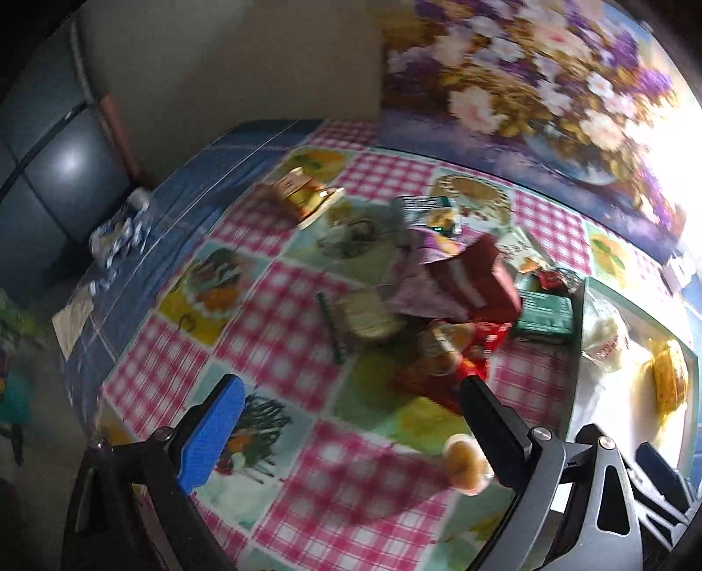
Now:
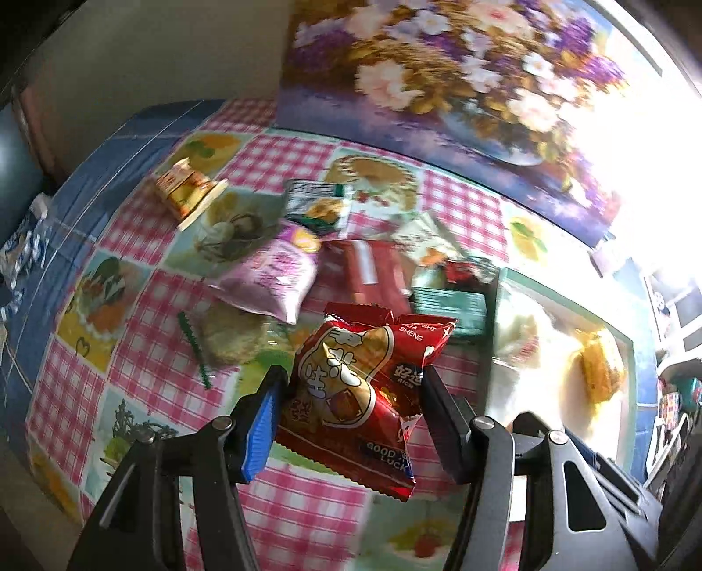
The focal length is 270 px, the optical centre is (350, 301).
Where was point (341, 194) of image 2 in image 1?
[449, 205]
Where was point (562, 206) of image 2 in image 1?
[635, 223]
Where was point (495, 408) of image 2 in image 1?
[578, 406]
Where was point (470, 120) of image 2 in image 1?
[550, 142]
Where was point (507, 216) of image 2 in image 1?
[588, 233]
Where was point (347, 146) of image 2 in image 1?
[446, 167]
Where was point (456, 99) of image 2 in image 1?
[536, 122]
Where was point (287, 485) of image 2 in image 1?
[389, 464]
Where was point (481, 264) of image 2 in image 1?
[567, 275]
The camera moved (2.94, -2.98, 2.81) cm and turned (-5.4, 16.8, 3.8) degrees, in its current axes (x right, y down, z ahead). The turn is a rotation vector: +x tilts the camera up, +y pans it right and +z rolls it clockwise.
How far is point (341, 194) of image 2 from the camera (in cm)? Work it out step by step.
Match in image 1: (449, 205)
Lens distortion: too large to triangulate
Estimated depth ~ 24.7 cm
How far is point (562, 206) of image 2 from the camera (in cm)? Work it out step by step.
Match in image 1: (635, 223)
Lens distortion: too large to triangulate
Estimated depth ~ 31.4 cm
